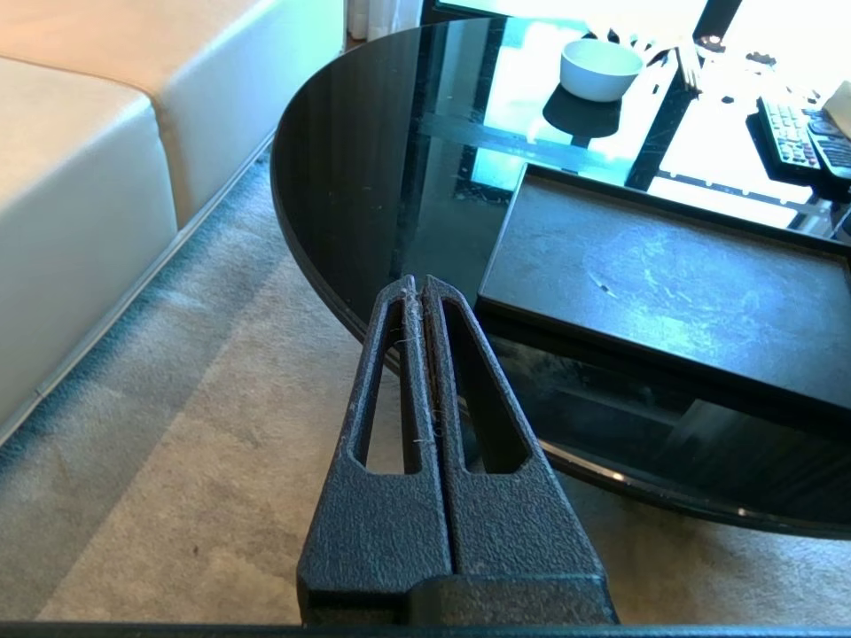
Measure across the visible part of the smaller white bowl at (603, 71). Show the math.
Real size ≈ 10.1 cm
Opposite edges: (560, 63), (634, 78)
Size in the image = sqrt((634 - 560)^2 + (78 - 63)^2) = 76 px
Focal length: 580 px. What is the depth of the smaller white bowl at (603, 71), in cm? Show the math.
Depth = focal length * real size / size in the image = 580 * 10.1 / 76 = 77.1 cm
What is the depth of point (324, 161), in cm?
67.0
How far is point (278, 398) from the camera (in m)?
0.965
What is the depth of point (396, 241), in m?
0.581
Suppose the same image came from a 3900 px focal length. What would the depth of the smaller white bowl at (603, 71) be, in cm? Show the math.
Depth = focal length * real size / size in the image = 3900 * 10.1 / 76 = 518.3 cm
